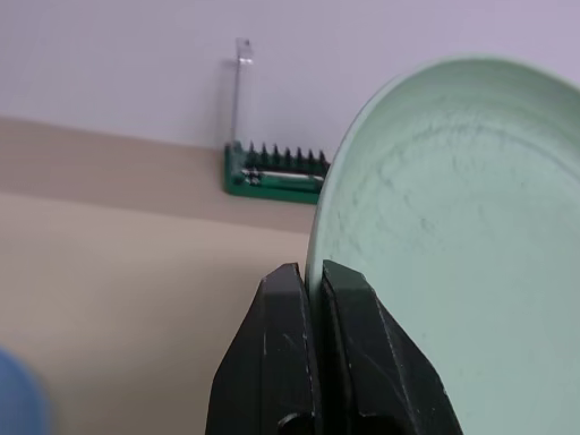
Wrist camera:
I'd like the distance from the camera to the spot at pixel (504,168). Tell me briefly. Approximately 16.9 cm.
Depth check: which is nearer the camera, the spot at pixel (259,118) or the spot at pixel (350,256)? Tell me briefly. I'd say the spot at pixel (350,256).
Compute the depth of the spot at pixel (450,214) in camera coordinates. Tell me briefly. It's roughly 15.0 cm from the lens.
